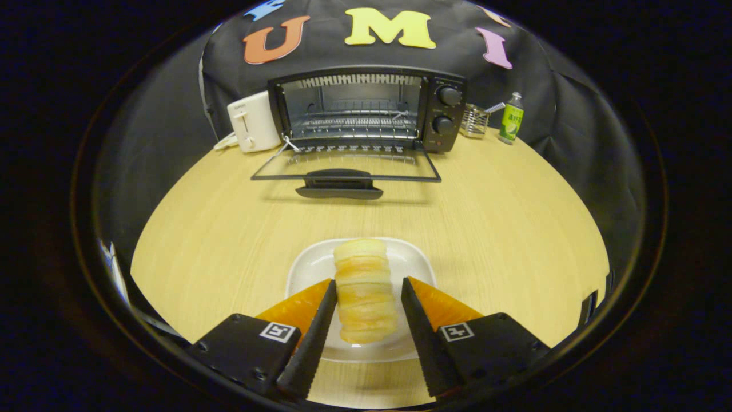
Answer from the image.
(1) need distance the light wood-grain tabletop located at (514, 229) to point (377, 221)
(A) 199 mm
(B) 91 mm
Solution: A
(2) How far does the camera sit from the light wood-grain tabletop located at (514, 229)?
(A) 111 mm
(B) 208 mm
Solution: B
(3) How far does the black toaster oven located at (366, 109) lie from the point of view of this shot?
(A) 123 mm
(B) 424 mm
(C) 228 mm
(D) 790 mm
Solution: B
(4) Is point (374, 111) less than 750 mm away from where the picture was taken?
(A) Yes
(B) No
Solution: A
(5) distance camera point (377, 221)
(A) 478 mm
(B) 223 mm
Solution: B
